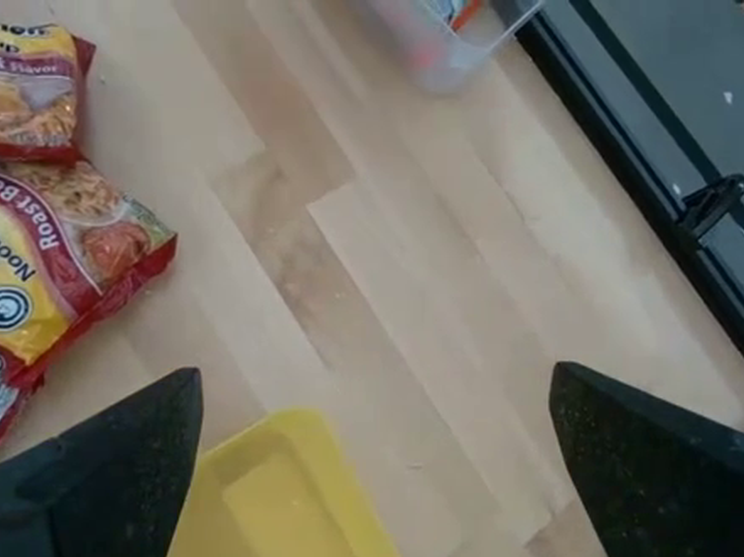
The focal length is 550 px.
Q1. If the gripper were to line up with the red-and-yellow Maruchan packet at pixel column 19, row 243, would it shift left or right?
A1. left

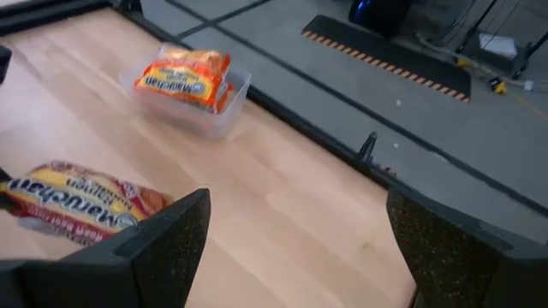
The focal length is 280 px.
Q2. If the gripper were to line up with the red-and-yellow Maruchan packet at pixel column 84, row 204, would it shift left or right?
A2. left

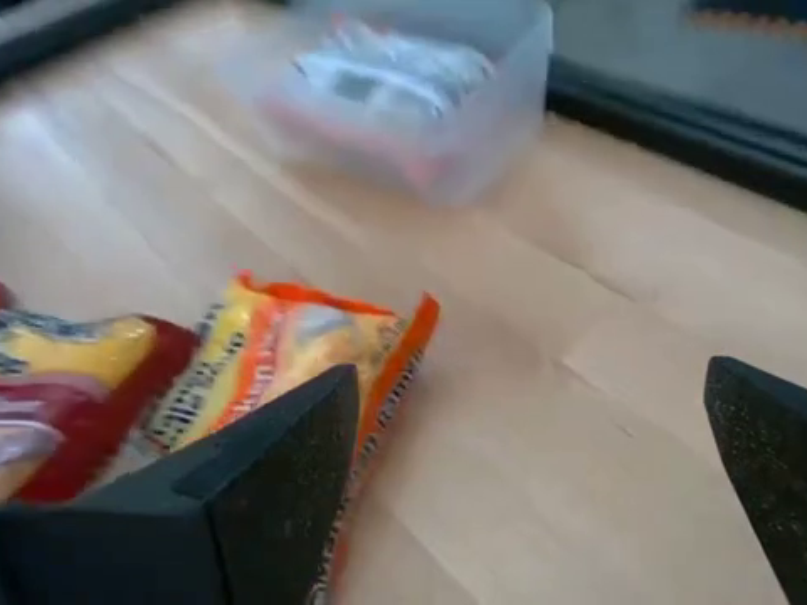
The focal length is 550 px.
Q3. If the gripper were to line up with the red-and-yellow noodle packet at pixel column 54, row 380, would it shift left or right?
A3. left

